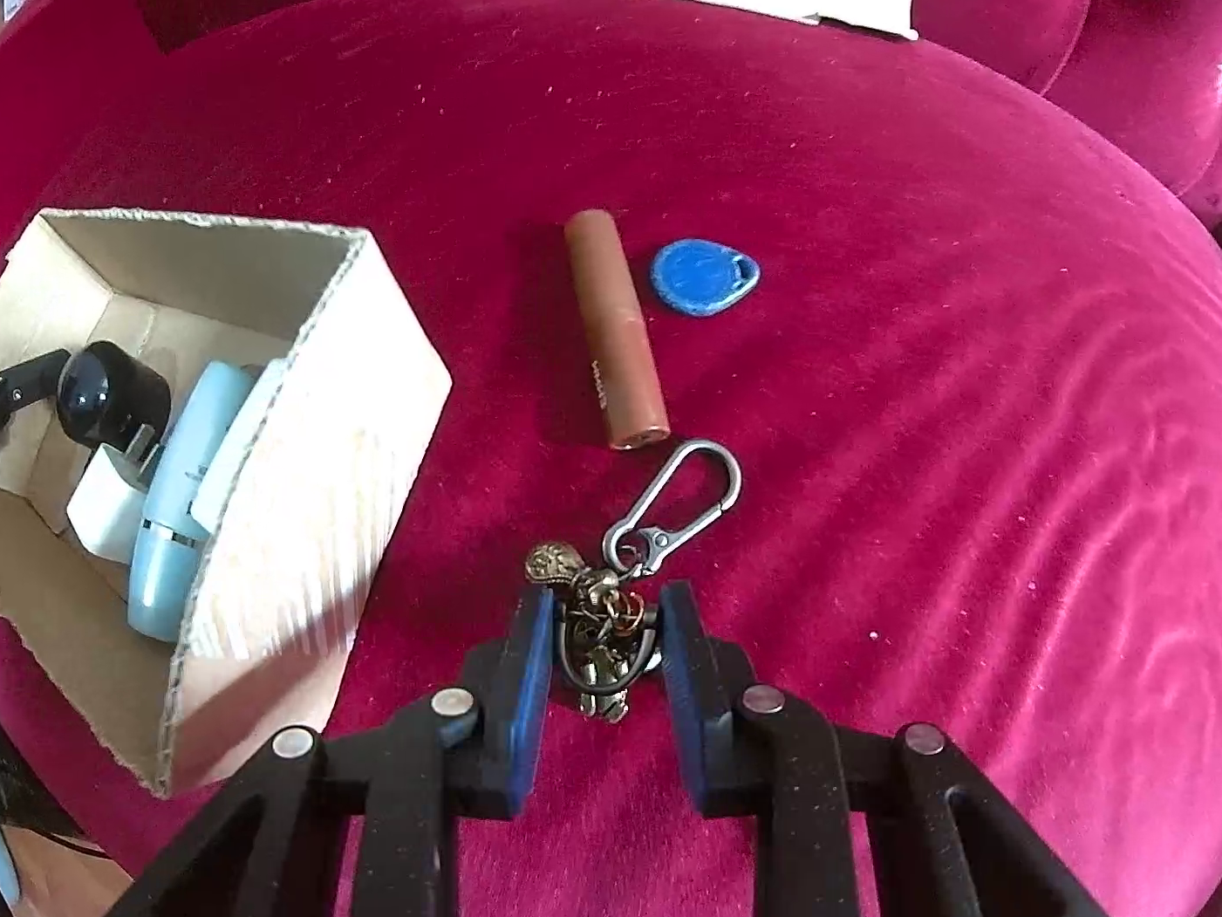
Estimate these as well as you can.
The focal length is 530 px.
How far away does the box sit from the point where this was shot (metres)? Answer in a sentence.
In camera coordinates, the box has a depth of 0.139 metres.
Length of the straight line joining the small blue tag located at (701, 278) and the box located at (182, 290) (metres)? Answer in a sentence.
The 3D distance between the small blue tag located at (701, 278) and the box located at (182, 290) comes to 0.183 metres.
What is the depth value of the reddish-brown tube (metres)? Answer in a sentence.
The reddish-brown tube has a depth from the camera of 0.141 metres.
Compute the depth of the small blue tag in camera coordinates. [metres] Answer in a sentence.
The small blue tag appears at a camera distance of 0.156 metres.
